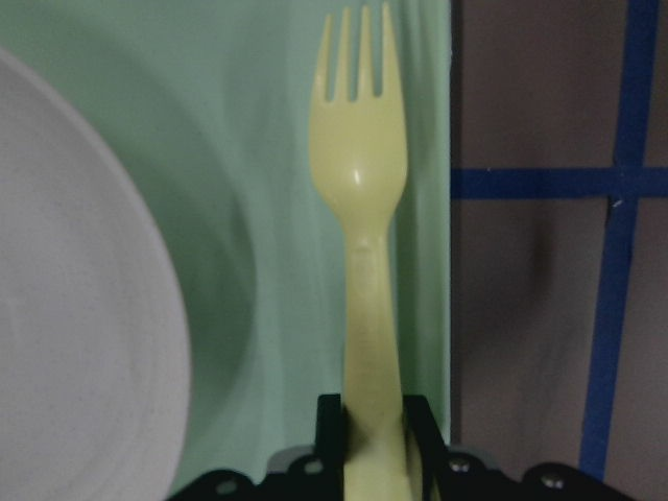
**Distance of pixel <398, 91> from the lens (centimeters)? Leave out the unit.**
14.1

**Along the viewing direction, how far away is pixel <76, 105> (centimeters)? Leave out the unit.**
15.0

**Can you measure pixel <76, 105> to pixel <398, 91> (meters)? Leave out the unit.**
0.099

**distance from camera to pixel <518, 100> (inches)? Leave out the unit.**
6.0

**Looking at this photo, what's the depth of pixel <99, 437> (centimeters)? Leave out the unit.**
17.0

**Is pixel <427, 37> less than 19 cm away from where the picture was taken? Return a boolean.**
true

